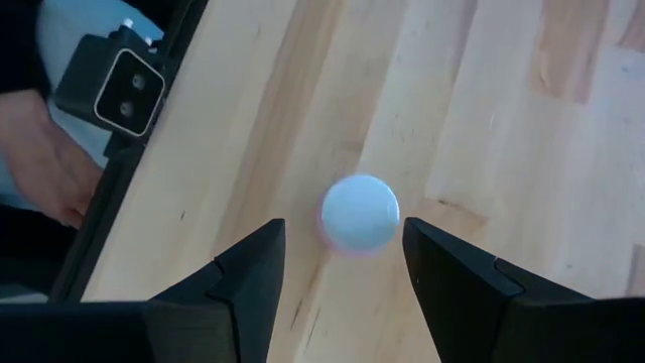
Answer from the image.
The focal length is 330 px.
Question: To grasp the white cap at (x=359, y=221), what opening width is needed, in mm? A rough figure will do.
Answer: Close to 27 millimetres.

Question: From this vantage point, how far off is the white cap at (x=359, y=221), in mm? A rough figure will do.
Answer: It's roughly 113 millimetres from the lens.

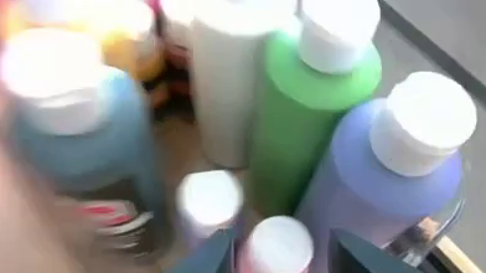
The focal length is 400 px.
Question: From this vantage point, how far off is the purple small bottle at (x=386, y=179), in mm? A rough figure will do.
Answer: It's roughly 141 millimetres from the lens.

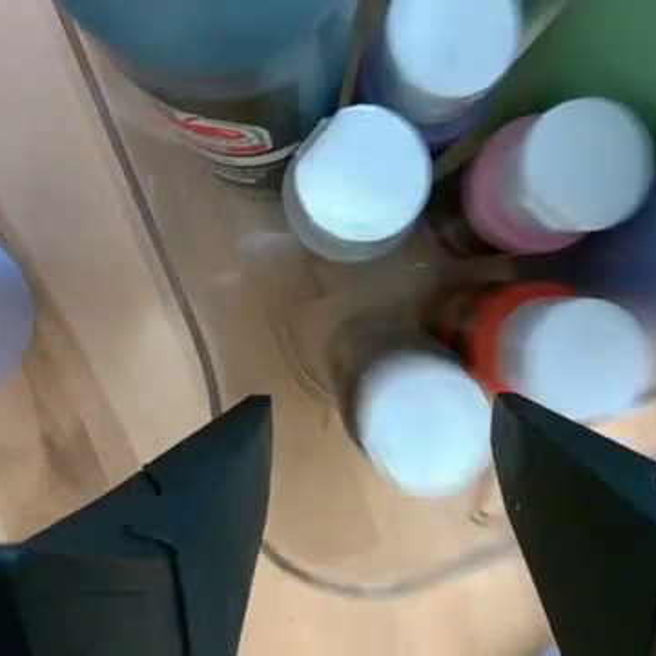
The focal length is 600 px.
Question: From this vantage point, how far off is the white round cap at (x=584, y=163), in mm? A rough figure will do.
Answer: It's roughly 122 millimetres from the lens.

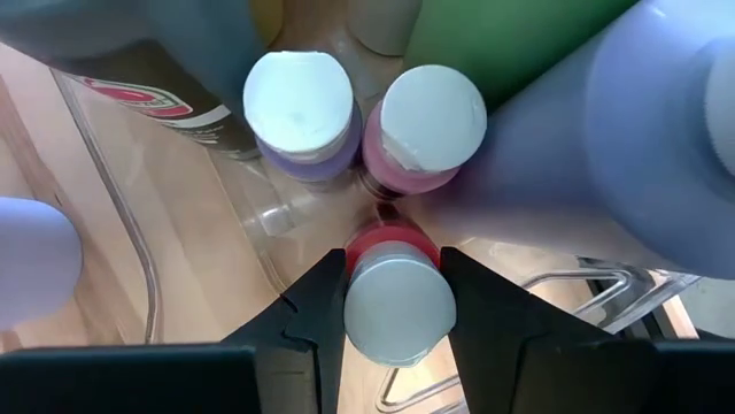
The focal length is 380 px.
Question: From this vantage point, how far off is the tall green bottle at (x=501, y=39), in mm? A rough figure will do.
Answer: It's roughly 88 millimetres from the lens.

